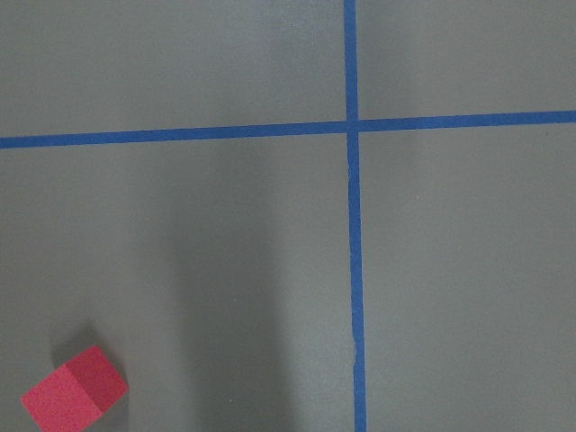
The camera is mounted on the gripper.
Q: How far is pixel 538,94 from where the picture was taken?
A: About 348 mm from the camera.
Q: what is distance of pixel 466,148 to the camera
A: The camera is 354 mm from pixel 466,148.
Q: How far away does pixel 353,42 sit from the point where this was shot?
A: 356 mm.
